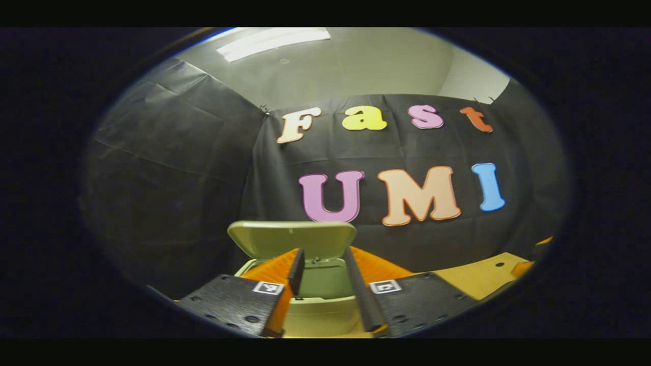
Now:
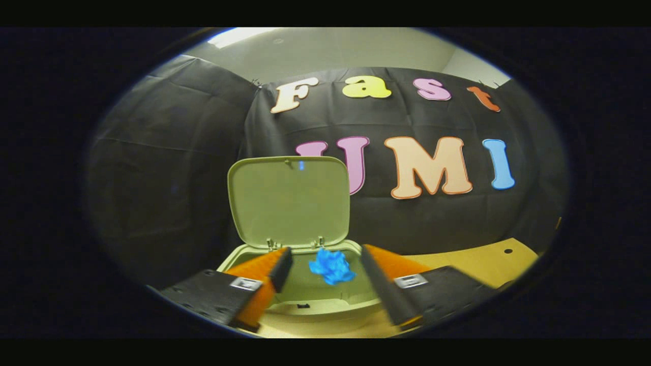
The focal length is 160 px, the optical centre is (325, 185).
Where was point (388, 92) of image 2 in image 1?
[384, 124]
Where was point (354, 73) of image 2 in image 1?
[354, 103]
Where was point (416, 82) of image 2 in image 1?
[411, 110]
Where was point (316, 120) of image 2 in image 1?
[318, 153]
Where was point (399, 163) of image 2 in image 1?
[390, 194]
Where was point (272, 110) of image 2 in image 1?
[278, 140]
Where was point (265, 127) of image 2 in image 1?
[272, 157]
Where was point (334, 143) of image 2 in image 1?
[333, 176]
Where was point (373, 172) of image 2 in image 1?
[367, 202]
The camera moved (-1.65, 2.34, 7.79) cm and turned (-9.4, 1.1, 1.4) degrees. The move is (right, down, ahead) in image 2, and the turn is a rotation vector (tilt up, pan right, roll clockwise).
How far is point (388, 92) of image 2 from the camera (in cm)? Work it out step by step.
In image 1: (384, 124)
Lens distortion: too large to triangulate
Estimated depth ≈ 59.5 cm
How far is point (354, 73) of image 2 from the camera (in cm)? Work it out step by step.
In image 1: (354, 103)
Lens distortion: too large to triangulate
Estimated depth ≈ 66.6 cm
